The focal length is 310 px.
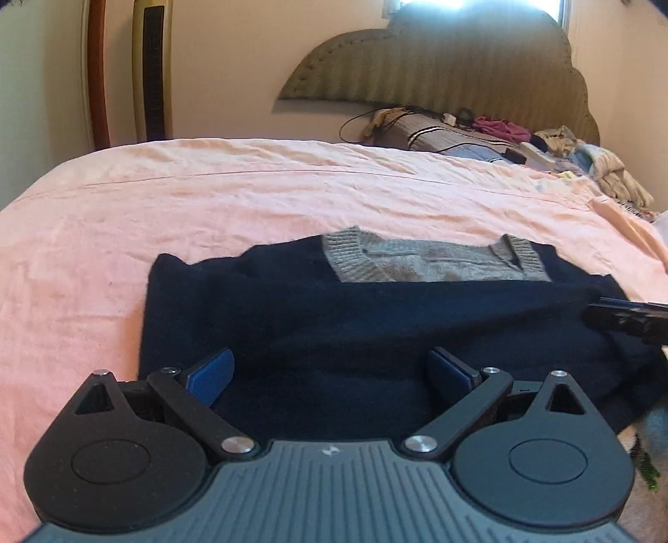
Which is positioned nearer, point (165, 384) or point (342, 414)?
point (165, 384)

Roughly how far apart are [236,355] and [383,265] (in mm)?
121

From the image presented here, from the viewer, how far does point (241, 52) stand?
89.9 cm

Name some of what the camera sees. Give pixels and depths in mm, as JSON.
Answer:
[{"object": "pink bedsheet", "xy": [208, 200], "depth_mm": 278}, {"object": "grey ribbed V-neck collar", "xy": [417, 259], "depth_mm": 229}, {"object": "small navy sweater", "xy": [375, 326], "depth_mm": 161}, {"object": "padded olive headboard", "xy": [459, 62], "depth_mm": 1038}]

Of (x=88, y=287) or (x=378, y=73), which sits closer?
(x=88, y=287)

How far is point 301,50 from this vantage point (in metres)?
0.942

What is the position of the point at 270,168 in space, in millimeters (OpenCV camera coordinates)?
(-69, -130, 352)

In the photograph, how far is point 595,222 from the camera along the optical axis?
1.280 ft

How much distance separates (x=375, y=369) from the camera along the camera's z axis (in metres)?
0.142

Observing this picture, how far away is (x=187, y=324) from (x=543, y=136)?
178.2 centimetres

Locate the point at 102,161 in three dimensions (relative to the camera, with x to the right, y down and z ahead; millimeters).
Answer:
(-346, -178, 361)

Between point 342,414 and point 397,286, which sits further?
point 397,286

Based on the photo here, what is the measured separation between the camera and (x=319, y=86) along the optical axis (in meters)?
1.041

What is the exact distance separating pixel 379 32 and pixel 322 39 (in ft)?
0.752

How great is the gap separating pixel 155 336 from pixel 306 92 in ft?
3.849

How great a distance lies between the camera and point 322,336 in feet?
0.496

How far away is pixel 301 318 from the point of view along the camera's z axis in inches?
6.44

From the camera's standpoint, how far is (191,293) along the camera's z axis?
6.45 inches
